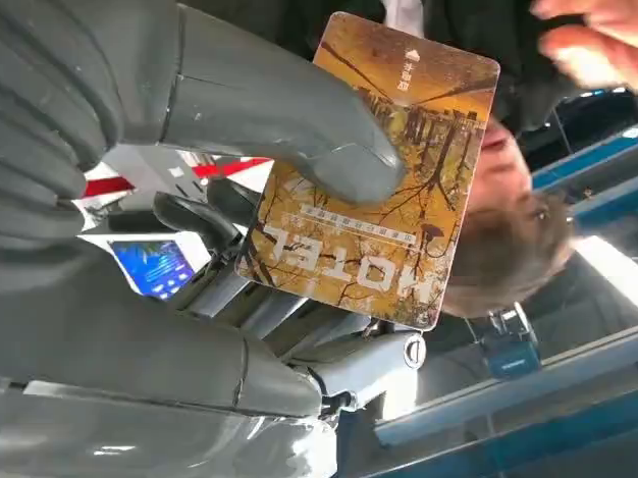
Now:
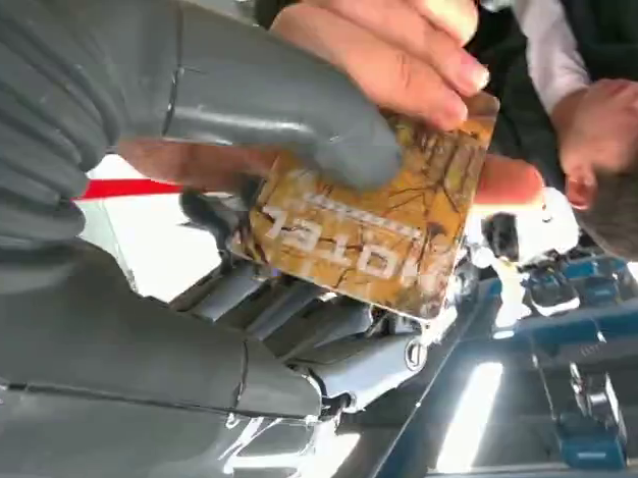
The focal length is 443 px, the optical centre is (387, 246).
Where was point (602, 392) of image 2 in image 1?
[512, 310]
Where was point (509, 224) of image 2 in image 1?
hidden
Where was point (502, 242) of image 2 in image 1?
hidden
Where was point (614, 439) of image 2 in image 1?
[528, 346]
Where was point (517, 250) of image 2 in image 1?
hidden
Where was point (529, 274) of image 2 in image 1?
hidden
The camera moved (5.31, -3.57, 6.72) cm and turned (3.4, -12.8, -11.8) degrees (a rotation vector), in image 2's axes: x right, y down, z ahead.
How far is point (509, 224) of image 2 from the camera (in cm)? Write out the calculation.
Same point in image 1: hidden, so can't triangulate
Depth by eye ≈ 189.0 cm
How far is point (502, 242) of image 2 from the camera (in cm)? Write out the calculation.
Same point in image 1: hidden, so can't triangulate
Depth by eye ≈ 189.9 cm
